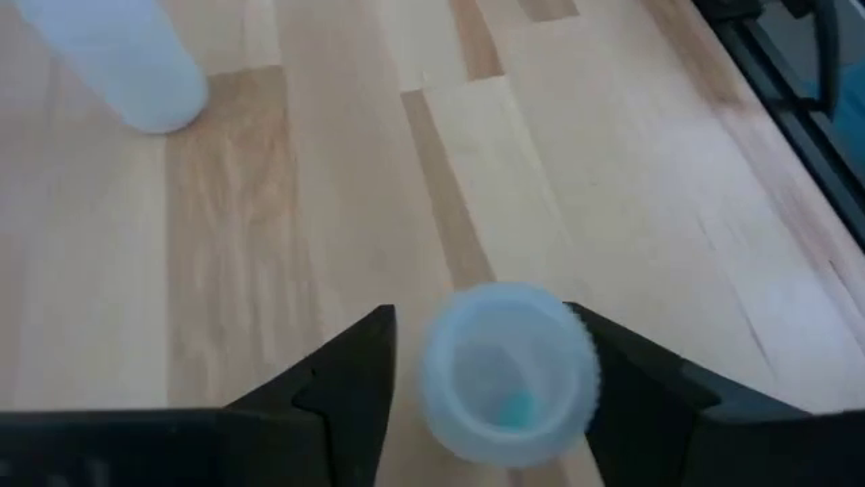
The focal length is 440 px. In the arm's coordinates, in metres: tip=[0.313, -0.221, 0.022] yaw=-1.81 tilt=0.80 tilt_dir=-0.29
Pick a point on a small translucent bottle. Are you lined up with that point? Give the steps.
Small translucent bottle: pixel (493, 379)
Going straight down, the gripper lands at: (463, 354)
Offset right in the image ≈ 0.000 m
Offset up in the image ≈ -0.016 m
Image right, in the arm's axes = (cos(yaw), sin(yaw)) = (cos(-1.81), sin(-1.81)) = (-0.237, -0.972)
Image up, in the arm's axes = (-sin(yaw), cos(yaw)) = (0.972, -0.237)
Move = offset right × image right + offset up × image up = 0.000 × (-0.237, -0.972) + (-0.016) × (0.972, -0.237) = (-0.016, 0.004) m
New position = tip + move = (0.313, -0.221) + (-0.016, 0.004) = (0.297, -0.217) m
Length of the move = √((-0.016)² + 0.004²) = 0.016 m
Lined up (within 0.02 m)? 0.016 < 0.02, so yes
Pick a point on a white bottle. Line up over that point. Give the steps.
White bottle: pixel (112, 35)
Going straight down, the gripper lands at: (463, 354)
Offset right in the image ≈ -0.109 m
Offset up in the image ≈ 0.086 m
Image right, in the arm's axes = (cos(yaw), sin(yaw)) = (cos(-1.81), sin(-1.81)) = (-0.237, -0.972)
Image up, in the arm's axes = (-sin(yaw), cos(yaw)) = (0.972, -0.237)
Move = offset right × image right + offset up × image up = -0.109 × (-0.237, -0.972) + 0.086 × (0.972, -0.237) = (0.109, 0.086) m
New position = tip + move = (0.313, -0.221) + (0.109, 0.086) = (0.422, -0.135) m
Length of the move = √(0.109² + 0.086²) = 0.139 m
Lined up already (within 0.02 m)? 0.139 ≥ 0.02, so no
